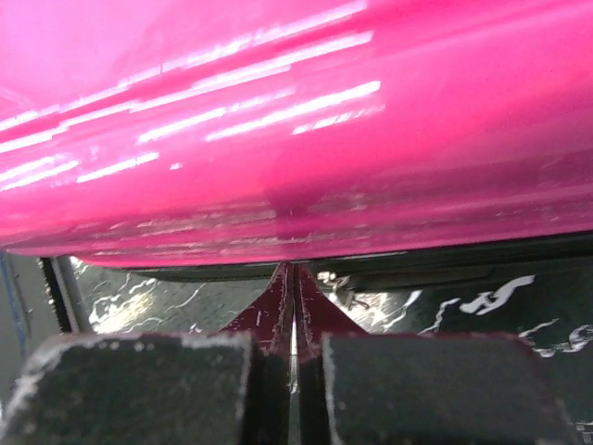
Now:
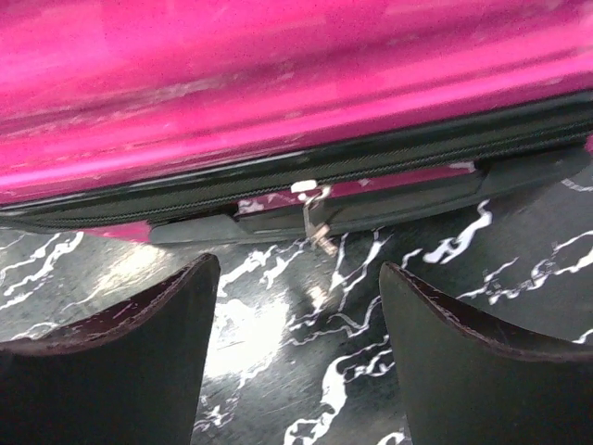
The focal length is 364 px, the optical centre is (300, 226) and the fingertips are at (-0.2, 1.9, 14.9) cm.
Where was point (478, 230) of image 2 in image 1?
[518, 287]
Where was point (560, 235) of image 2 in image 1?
out of view
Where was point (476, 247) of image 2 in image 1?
[514, 303]
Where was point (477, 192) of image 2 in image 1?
[491, 277]
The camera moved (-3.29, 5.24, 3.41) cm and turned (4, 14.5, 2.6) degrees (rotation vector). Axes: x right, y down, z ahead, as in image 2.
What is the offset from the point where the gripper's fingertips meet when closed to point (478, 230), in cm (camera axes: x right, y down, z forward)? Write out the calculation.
Same point in image 1: (518, 287)
Lens distortion: small
Corrected for the turn = (518, 287) rotated by (-4, -14.5, -2.6) degrees = (412, 298)
Disparity in y = 298 - 230 = 68 px
Pixels from centre = 298 - 226 = 72 px
Depth = (focal length × move down - pixels from centre × move ahead) / disparity = (364 × 5.24 - 72 × 3.41) / 68 = (1907.36 - 245.52) / 68 = 1661.84 / 68 = 24.4 cm
Right of the camera ≈ 12.1 cm
Down from the camera ≈ 0.3 cm
From the fingertips = (right, down, depth) - fingertips = (12.1, 0.3, 24.4) - (-0.2, 1.9, 14.9) = (12.3, -1.6, 9.5) cm
If I closed now, would that point be between the fingertips? no
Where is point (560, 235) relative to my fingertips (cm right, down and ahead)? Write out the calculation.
Same point in image 1: out of view, so can't triangulate
Depth by eye ≈ 23.4 cm
Right of the camera ≈ 16.9 cm
Down from the camera ≈ 0.6 cm
From the fingertips = (right, down, depth) - fingertips = (16.9, 0.6, 23.4) - (-0.2, 1.9, 14.9) = (17.1, -1.3, 8.5) cm
If I closed now, would that point be between the fingertips? no
